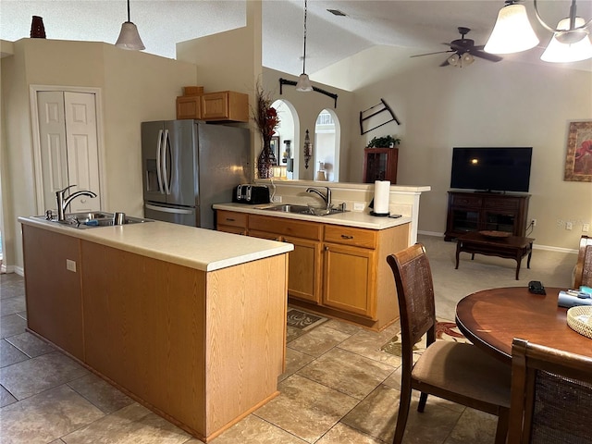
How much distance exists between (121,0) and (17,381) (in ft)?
14.8

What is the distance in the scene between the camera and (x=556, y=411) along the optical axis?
94 cm

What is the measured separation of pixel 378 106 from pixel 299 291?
533 cm

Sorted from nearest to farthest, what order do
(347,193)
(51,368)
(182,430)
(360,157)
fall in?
(182,430)
(51,368)
(347,193)
(360,157)

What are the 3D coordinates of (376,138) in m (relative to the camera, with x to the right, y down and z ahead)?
(1.52, -1.57, 7.70)

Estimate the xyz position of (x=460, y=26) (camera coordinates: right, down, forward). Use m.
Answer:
(1.89, -2.25, 4.73)

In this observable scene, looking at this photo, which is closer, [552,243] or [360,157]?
[552,243]

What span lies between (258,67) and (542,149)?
453 cm

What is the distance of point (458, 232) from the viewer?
6.80 metres

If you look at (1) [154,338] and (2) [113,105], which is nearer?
(1) [154,338]

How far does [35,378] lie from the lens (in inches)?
93.4

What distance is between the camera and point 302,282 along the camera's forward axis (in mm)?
3457

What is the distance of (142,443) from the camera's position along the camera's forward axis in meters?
1.84

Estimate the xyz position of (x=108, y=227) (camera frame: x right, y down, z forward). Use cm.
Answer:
(-116, 3, 256)

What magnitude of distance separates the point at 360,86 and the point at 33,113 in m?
5.68

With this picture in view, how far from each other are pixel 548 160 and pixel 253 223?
4.94m

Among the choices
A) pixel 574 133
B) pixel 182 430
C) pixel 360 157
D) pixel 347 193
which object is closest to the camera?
pixel 182 430

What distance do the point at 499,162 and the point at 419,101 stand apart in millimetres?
1769

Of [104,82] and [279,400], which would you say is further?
[104,82]

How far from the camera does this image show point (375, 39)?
7152mm

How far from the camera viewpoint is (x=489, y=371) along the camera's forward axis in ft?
5.48

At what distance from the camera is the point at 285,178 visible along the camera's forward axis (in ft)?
15.8

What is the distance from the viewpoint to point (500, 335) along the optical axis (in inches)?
55.2
